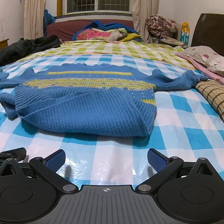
Input: Tell me how far into the scene the sweater at (86, 106) sits, measured from the camera. [inches] A rough figure will do. Answer in a sentence.
Output: From the lens, the sweater at (86, 106) is about 9 inches away.
Input: How far off is the green-checked sheet at (115, 48) from the spot at (95, 46) (inches)? A rough figure will do. Answer in a sentence.
Output: As the crow flies, the spot at (95, 46) to the green-checked sheet at (115, 48) is 6 inches.
Input: The dark jacket at (20, 48) — depth (inches)? A rough figure will do. Answer in a sentence.
Output: From the lens, the dark jacket at (20, 48) is about 27 inches away.
Input: Am I right that the green-checked sheet at (115, 48) is closer to the camera than the spot at (112, 14), or not?
Output: yes
Input: Is the spot at (169, 40) out past 100 inches from the camera?
Output: no
Input: Which one's nearer, the spot at (95, 46) or the spot at (107, 59)? Answer in a sentence.
Output: Of the spot at (95, 46) and the spot at (107, 59), the shallower in depth is the spot at (107, 59).
Input: Can you tell how far the spot at (100, 133) is from the camera (inches)? A rough figure will do. Answer in a sentence.
Output: In this image, the depth of the spot at (100, 133) is roughly 8 inches.
